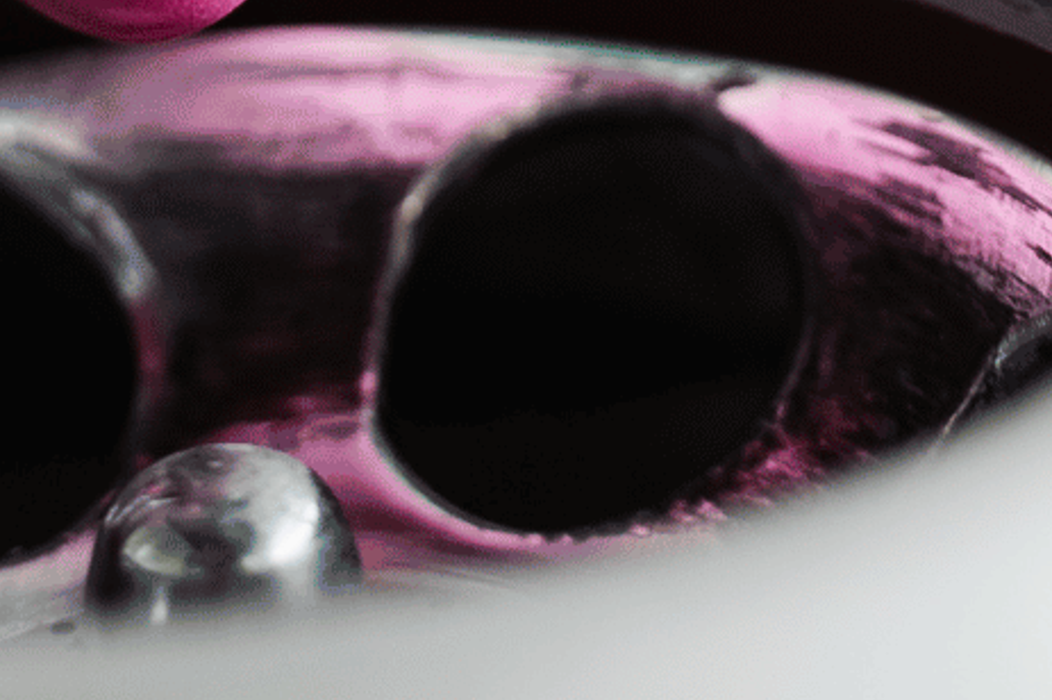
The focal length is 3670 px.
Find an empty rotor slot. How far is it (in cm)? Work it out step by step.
Pixel: (591, 317)
Edges: (428, 485), (760, 146)
Span in the image = sqrt((760 - 428)^2 + (485 - 146)^2) = 474 px
Real span ≈ 2.8 cm
Depth = focal length * real span / span in the image = 3670 * 2.8 / 474 = 21.7 cm
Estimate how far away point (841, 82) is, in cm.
20.5
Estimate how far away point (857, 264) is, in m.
0.207
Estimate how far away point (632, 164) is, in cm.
21.4
